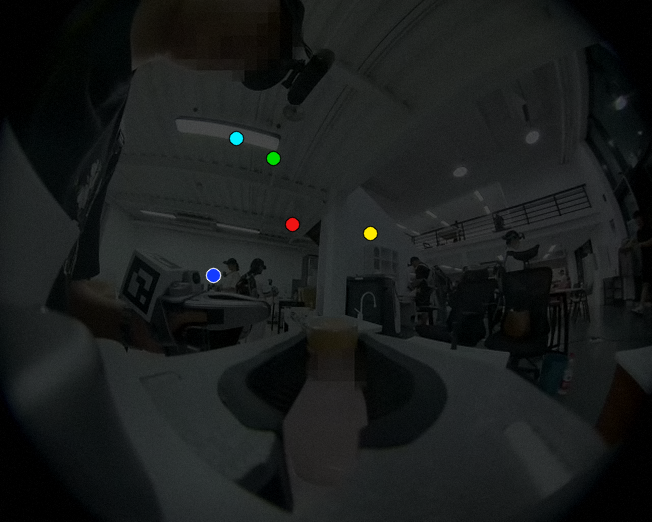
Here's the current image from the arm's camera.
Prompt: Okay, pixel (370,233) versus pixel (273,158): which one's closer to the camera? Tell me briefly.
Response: Of pixel (273,158) and pixel (370,233), the one nearer the lens is pixel (273,158).

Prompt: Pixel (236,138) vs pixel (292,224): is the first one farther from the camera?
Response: No

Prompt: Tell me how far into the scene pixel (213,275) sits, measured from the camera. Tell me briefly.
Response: The z-distance from the camera to pixel (213,275) is 430 centimetres.

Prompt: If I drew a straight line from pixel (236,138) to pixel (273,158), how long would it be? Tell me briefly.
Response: The segment joining pixel (236,138) and pixel (273,158) has a length of 75 centimetres.

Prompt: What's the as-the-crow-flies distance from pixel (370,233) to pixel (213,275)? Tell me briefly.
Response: In the real scene, pixel (370,233) and pixel (213,275) are separated by 494 centimetres, point to point.

